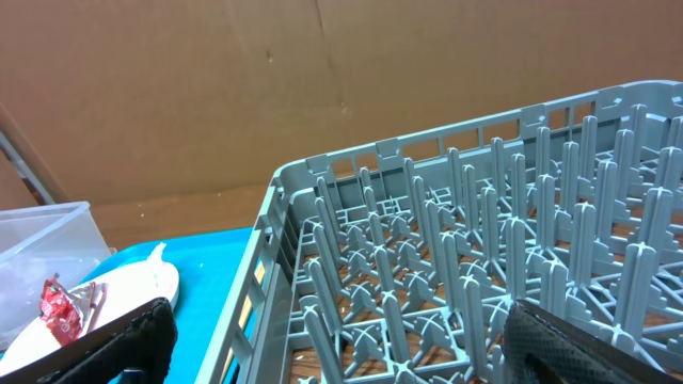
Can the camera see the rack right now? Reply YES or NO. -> YES
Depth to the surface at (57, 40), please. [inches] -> 25.8 in
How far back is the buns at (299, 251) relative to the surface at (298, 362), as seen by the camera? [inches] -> No buns in this image
